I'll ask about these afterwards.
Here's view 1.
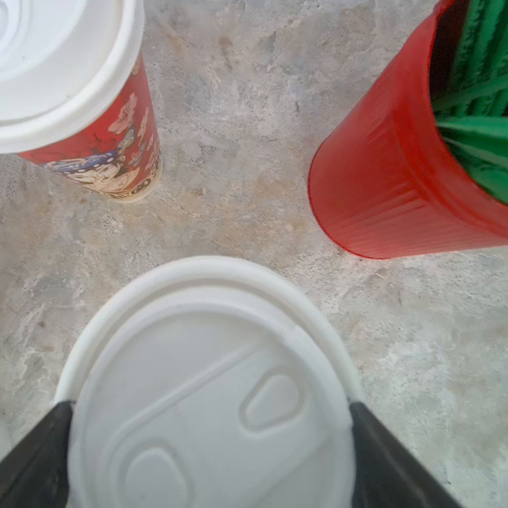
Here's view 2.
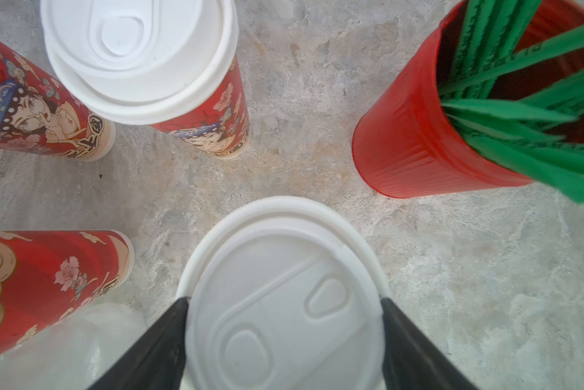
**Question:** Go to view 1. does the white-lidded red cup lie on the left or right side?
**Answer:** left

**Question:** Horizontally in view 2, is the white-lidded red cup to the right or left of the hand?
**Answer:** left

